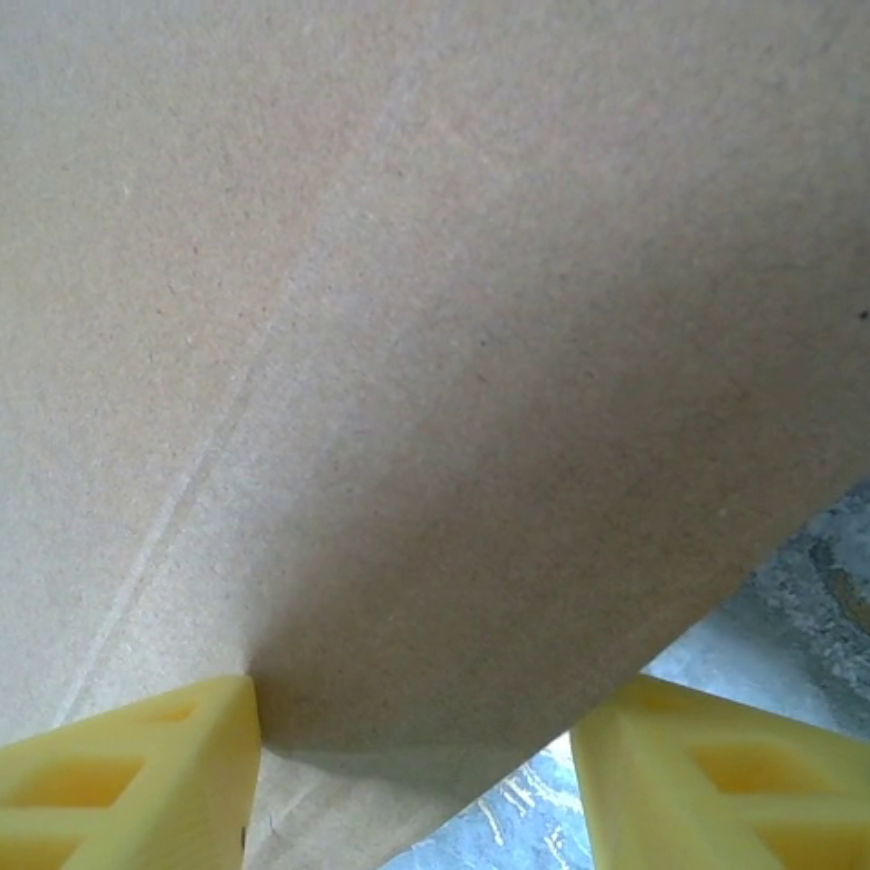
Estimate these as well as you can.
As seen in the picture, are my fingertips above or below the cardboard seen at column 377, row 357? below
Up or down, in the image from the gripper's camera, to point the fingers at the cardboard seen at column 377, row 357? up
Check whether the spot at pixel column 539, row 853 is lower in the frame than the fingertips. yes
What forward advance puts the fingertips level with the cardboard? approx. 7 mm
